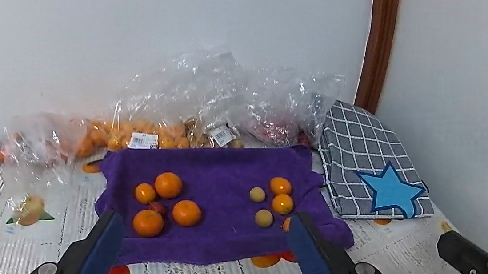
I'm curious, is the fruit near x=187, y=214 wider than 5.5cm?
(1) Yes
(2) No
2
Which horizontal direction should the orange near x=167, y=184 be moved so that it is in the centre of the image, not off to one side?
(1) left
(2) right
2
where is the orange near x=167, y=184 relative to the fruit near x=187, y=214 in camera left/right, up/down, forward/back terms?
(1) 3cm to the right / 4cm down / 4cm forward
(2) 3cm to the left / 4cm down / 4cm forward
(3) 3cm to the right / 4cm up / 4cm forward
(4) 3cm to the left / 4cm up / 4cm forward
4
